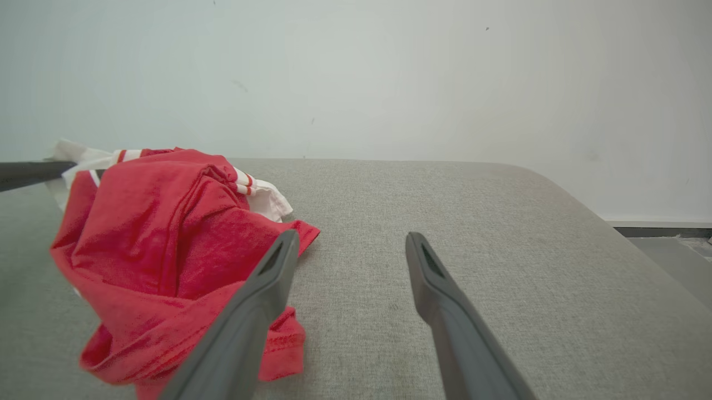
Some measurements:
What distance is point (574, 235) from the camera at? Answer: About 11.0 inches
Estimate how far from the lens point (363, 290) is. Answer: About 8.2 inches
Is the distance from the camera to point (458, 65) greater than the distance to point (160, 176)? (Y/N) Answer: Y
